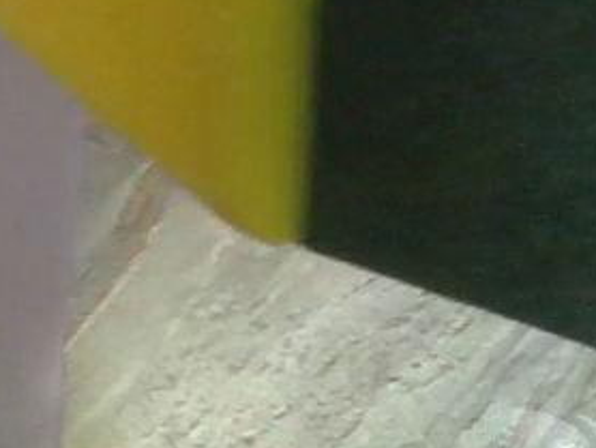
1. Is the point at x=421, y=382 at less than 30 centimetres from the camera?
Yes
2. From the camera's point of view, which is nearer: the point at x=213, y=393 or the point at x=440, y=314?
The point at x=213, y=393.
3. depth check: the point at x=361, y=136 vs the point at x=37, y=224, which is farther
The point at x=37, y=224, by depth.
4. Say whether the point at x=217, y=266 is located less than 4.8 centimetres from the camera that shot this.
No
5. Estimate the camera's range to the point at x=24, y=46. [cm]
Approximately 5.9 centimetres.
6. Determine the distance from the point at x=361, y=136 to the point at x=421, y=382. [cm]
11.8 centimetres or so.
